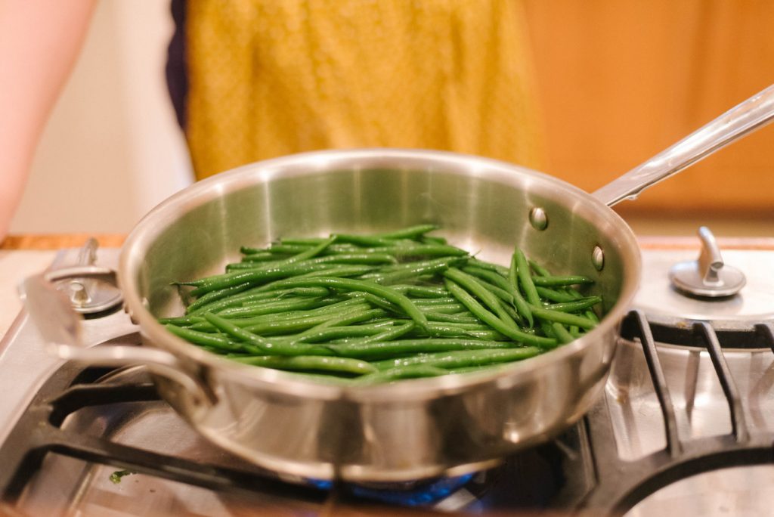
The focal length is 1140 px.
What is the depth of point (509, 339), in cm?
66.1
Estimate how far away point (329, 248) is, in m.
0.76
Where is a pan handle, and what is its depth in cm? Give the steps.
Position in the image: (71, 340)
Opposite edges: (20, 286), (211, 401)
Size in the image = sqrt((211 - 20)^2 + (401 - 286)^2) = 223 px
True size: about 10.8 cm
Depth = focal length * true size / size in the image = 1140 * 10.8 / 223 = 55.2 cm
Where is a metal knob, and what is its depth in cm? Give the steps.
Position in the image: (707, 271)
Opposite edges: (675, 264), (744, 283)
Size in the image = sqrt((744 - 675)^2 + (283 - 264)^2) = 72 px
True size: about 4.5 cm
Depth = focal length * true size / size in the image = 1140 * 4.5 / 72 = 71.2 cm
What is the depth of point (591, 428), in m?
0.61
